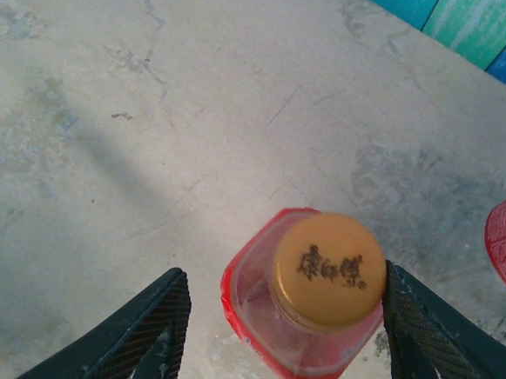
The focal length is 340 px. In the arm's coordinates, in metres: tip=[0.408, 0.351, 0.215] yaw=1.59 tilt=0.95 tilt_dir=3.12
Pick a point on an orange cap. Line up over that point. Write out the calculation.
Orange cap: at (327, 268)
Where the gripper would land: (284, 284)
Error right in the image ≈ 0.010 m
Error up in the image ≈ 0.002 m
Image right, in the arm's axes = (cos(yaw), sin(yaw)) = (cos(1.59), sin(1.59)) = (-0.019, 1.000)
Image up, in the arm's axes = (-sin(yaw), cos(yaw)) = (-1.000, -0.019)
Move = error right × image right + error up × image up = 0.010 × (-0.019, 1.000) + 0.002 × (-1.000, -0.019) = (-0.002, 0.010) m
New position = tip + move = (0.408, 0.351) + (-0.002, 0.010) = (0.406, 0.361) m
Distance to move = √((-0.002)² + 0.010²) = 0.010 m
Lined up before the move (within 0.02 m)? 0.010 < 0.02, so yes
